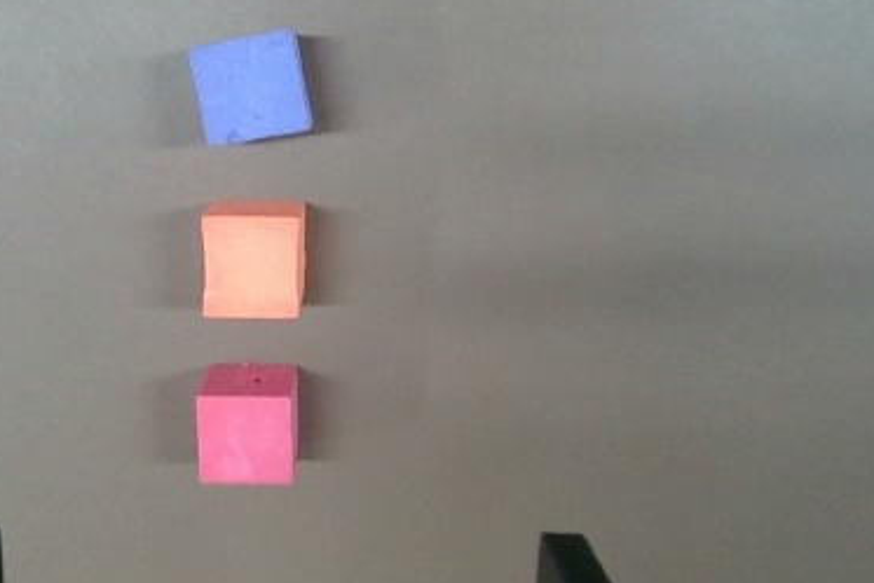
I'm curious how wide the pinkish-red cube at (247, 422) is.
Best guess: 65 millimeters.
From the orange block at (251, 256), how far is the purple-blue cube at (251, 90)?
About 99 millimeters apart.
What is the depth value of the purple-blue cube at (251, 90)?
Roughly 531 millimeters.
